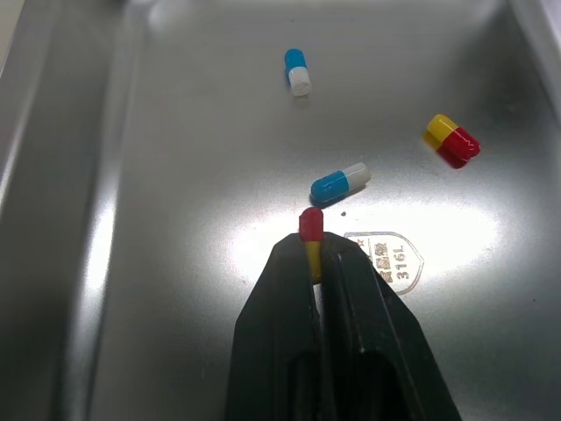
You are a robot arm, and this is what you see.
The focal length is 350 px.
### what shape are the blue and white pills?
They're short cylinders with rounded ends.

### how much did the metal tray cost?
Can't tell the tray's price from a photo.

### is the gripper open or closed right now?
It's closed on a capsule, with the fingertips nearly together.

### Distance of the red-yellow capsule @ 311,230 from the lens?
approx. 9.7 centimetres

